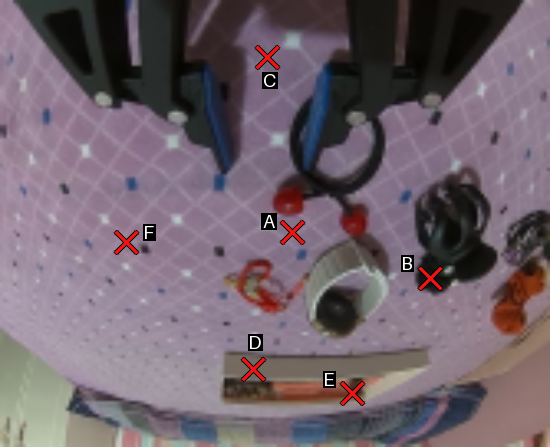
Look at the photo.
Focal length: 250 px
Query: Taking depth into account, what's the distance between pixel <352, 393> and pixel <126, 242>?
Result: 0.568 m.
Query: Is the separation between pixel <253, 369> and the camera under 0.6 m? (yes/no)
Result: Yes.
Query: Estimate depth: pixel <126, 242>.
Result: 0.156 m.
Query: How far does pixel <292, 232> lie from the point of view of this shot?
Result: 0.153 m.
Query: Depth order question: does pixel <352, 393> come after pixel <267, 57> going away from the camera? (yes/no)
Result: Yes.
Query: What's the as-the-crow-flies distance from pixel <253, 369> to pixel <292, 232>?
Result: 0.226 m.
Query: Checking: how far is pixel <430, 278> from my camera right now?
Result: 0.168 m.
